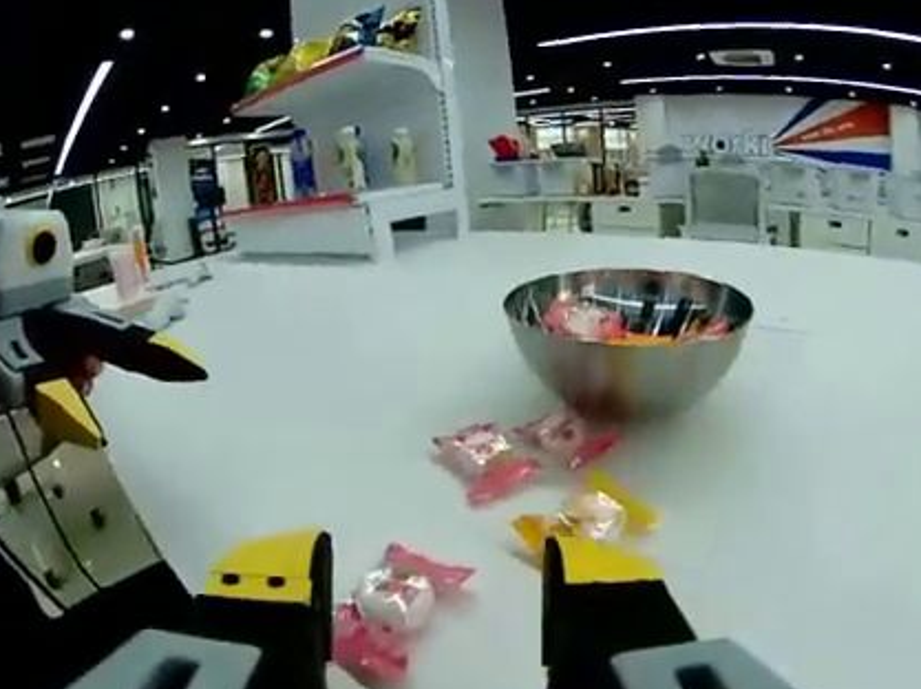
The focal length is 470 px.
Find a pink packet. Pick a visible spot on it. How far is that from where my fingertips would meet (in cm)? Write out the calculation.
Where the fingertips would meet: pixel (476, 503), depth ~ 12.8 cm
Pink packet: pixel (478, 453), depth ~ 29.1 cm
Forward = object depth - fingertip depth = 29.1 - 12.8 = 16.3 cm
Right of the fingertips ~ 1.5 cm
Down from the fingertips ~ 3.5 cm
Total distance = sqrt(forward**2 + right**2 + down**2) = sqrt(16.3**2 + 1.5**2 + 3.5**2) = 16.7 cm
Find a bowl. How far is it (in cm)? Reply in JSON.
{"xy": [670, 327], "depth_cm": 35.9}
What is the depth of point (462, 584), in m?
0.210
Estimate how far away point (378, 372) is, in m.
0.485
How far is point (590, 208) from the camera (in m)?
2.528
